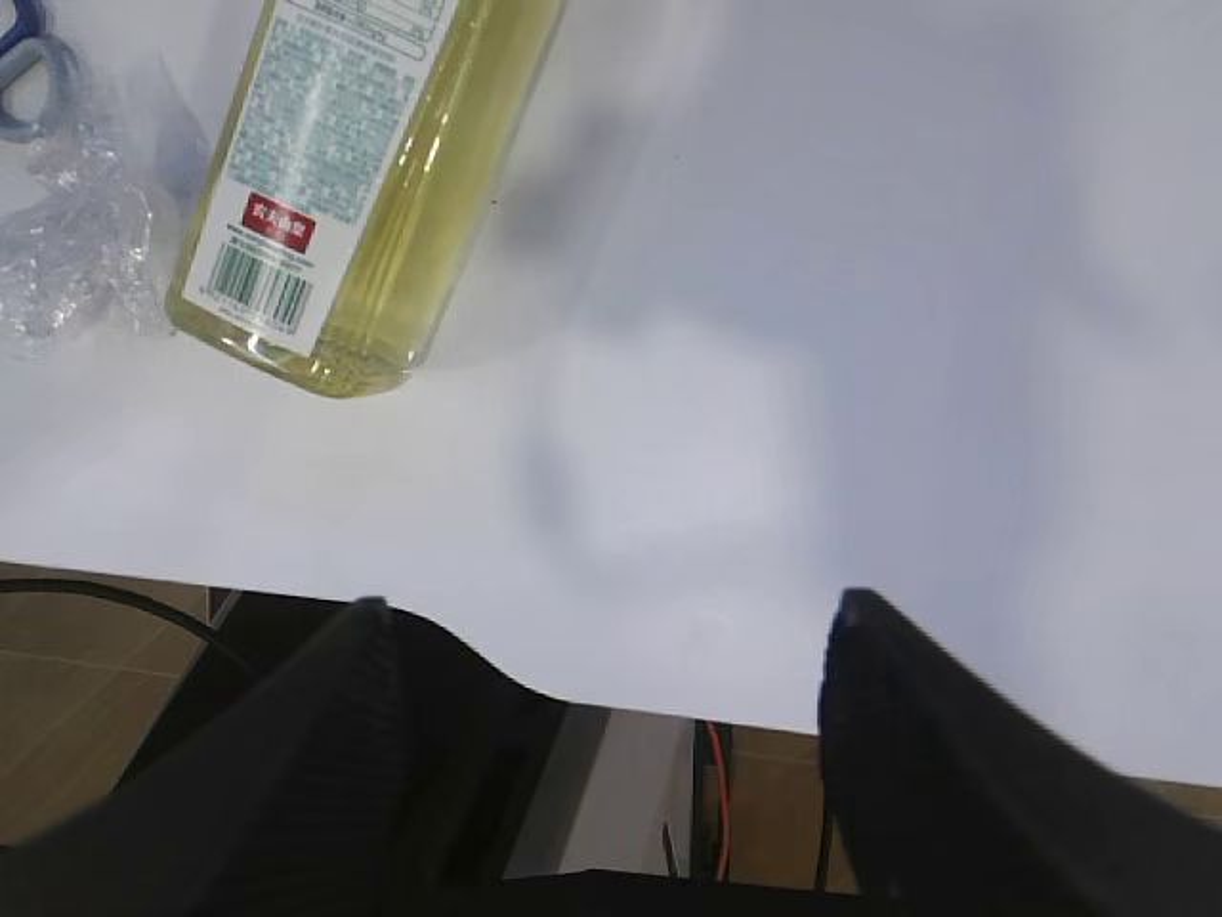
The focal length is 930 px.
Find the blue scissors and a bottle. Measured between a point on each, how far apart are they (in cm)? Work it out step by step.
Blue scissors: at (27, 46), depth ~ 29.4 cm
Bottle: at (375, 113), depth ~ 22.5 cm
Offset across the image ~ 13.4 cm
Depth offset = 29.4 - 22.5 = 6.9 cm
Distance = sqrt(offset across the image**2 + depth offset**2) = sqrt(13.4**2 + 6.9**2) = 15.1 cm
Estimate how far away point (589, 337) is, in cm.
29.0
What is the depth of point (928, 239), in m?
0.271
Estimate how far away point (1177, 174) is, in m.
0.259
